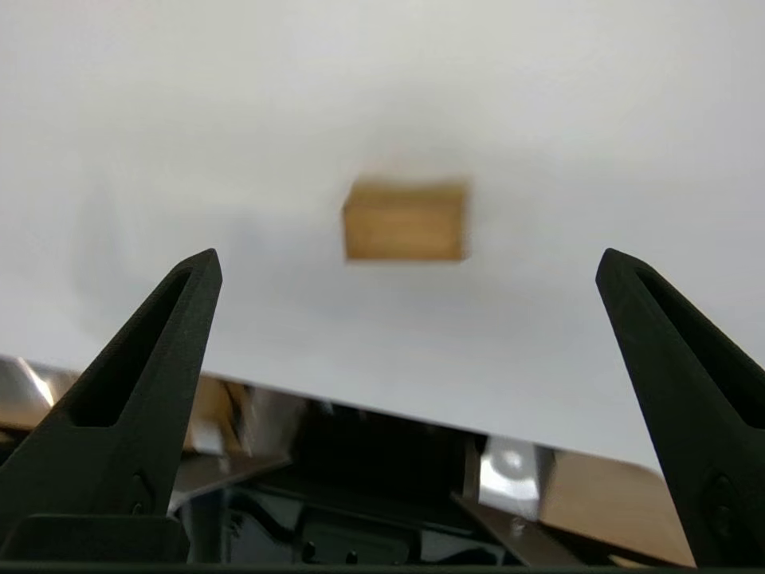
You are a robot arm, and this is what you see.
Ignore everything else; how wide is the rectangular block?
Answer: 5.8 cm wide.
